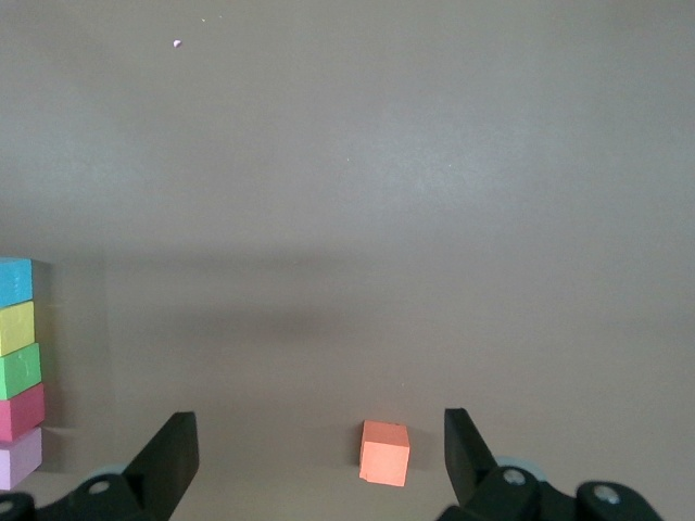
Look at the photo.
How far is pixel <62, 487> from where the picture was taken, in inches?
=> 25.4 inches
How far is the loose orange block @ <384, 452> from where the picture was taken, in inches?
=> 22.2 inches
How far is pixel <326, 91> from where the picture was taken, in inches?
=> 21.7 inches
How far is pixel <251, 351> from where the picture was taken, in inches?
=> 23.8 inches
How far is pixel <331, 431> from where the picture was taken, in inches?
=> 24.4 inches
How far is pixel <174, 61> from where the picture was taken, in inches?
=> 21.7 inches
